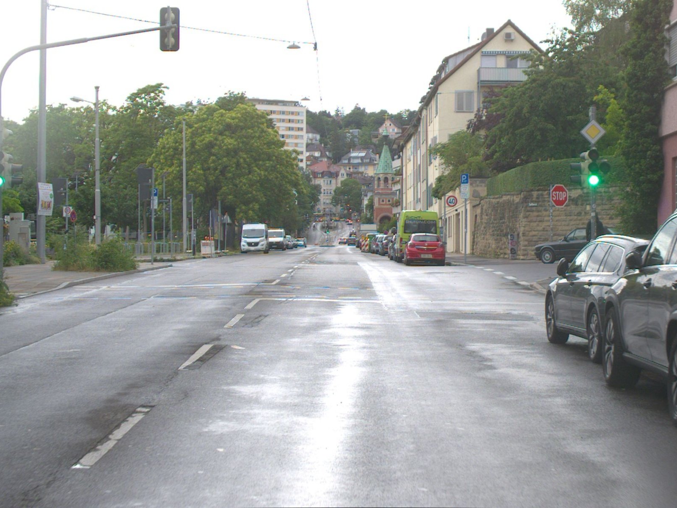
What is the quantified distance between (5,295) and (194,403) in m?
15.8

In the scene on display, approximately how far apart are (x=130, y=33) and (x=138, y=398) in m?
21.3

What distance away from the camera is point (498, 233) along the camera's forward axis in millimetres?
76761

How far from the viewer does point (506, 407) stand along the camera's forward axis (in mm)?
12229

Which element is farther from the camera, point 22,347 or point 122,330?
point 122,330

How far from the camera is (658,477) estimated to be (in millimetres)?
8977

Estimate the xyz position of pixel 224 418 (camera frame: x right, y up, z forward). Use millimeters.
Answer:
(-900, -1289, 11479)

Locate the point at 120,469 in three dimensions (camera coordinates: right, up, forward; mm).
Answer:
(-1338, -1313, 8933)

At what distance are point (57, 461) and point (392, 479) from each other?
7.05 ft

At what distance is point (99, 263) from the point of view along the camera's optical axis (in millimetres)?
45531

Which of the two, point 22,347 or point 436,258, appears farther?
point 436,258

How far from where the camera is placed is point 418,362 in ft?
52.3

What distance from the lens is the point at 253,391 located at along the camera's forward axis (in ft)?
43.0

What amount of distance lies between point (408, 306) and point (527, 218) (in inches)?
1547

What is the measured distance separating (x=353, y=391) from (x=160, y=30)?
2078cm

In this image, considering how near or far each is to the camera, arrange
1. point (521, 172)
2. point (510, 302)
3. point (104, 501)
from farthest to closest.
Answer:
point (521, 172) > point (510, 302) > point (104, 501)

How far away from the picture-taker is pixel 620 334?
14.0m

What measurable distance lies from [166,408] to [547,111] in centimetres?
5278

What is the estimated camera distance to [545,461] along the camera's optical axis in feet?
31.5

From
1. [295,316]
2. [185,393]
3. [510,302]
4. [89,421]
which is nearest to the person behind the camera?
[89,421]

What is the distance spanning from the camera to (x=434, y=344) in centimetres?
1861

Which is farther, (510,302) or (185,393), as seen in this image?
(510,302)

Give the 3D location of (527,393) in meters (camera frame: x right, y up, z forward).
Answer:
(1.78, -1.29, 13.59)
